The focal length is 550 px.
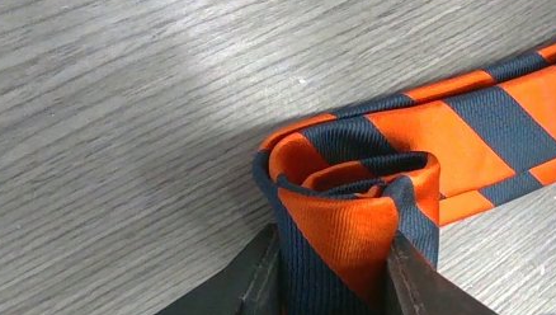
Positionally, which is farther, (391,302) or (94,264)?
(94,264)

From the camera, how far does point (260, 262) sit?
0.113 m

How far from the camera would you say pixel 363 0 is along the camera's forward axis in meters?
0.163

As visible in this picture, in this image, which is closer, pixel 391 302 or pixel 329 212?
pixel 391 302

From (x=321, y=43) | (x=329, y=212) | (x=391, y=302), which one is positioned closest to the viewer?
(x=391, y=302)

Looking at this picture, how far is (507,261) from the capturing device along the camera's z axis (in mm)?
216

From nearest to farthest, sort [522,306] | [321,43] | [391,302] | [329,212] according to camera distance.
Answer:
[391,302], [329,212], [321,43], [522,306]

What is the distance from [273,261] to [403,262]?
27 millimetres

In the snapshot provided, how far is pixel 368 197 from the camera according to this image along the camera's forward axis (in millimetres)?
124

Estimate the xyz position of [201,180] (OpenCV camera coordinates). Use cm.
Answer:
(-2.1, 0.7, 15.5)

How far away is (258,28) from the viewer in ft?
0.498

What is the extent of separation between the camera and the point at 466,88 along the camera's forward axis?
0.601 feet

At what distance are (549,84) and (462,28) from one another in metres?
0.041

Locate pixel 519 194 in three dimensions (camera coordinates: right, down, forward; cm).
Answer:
(9.2, 1.4, 19.9)

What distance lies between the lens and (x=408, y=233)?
0.439 feet

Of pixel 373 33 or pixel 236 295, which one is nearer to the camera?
pixel 236 295

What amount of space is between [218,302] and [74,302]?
0.072 meters

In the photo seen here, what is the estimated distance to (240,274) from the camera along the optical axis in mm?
106

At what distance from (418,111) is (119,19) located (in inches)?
3.60

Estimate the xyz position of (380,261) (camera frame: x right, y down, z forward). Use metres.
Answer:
(0.024, 0.024, 0.123)

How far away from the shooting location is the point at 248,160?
0.159 m

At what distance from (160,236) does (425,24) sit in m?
0.104
